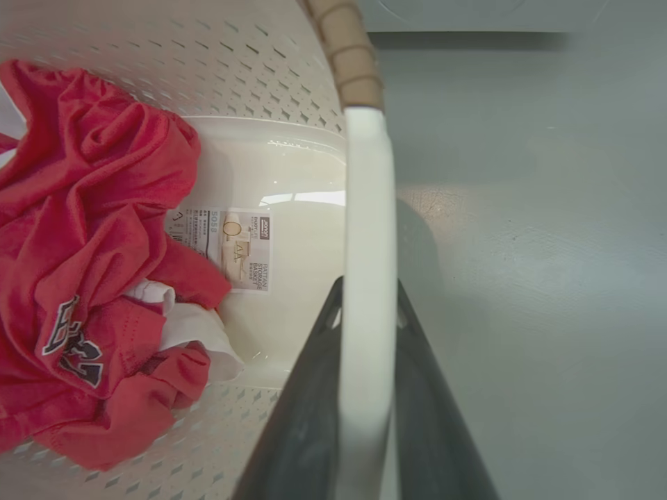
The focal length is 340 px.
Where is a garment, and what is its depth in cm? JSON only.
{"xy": [67, 264], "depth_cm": 16.1}
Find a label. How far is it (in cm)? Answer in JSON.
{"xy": [233, 246], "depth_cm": 24.0}
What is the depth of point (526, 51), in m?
0.19
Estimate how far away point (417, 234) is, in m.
0.22
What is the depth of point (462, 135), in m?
0.20
